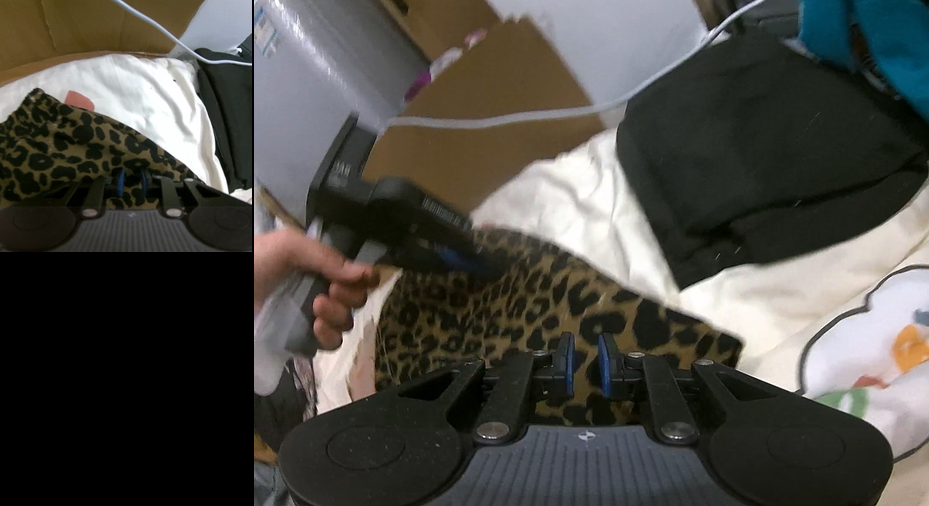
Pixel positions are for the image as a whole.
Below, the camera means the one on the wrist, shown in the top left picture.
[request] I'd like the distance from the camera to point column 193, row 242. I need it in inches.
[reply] 1.3
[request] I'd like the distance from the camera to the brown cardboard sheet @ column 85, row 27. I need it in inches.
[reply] 7.0
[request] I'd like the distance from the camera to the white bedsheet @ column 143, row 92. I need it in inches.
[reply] 7.7
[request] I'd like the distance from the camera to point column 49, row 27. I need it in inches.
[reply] 6.3
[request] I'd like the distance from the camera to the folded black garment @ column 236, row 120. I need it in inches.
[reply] 7.2
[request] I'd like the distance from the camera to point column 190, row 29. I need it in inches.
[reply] 7.8
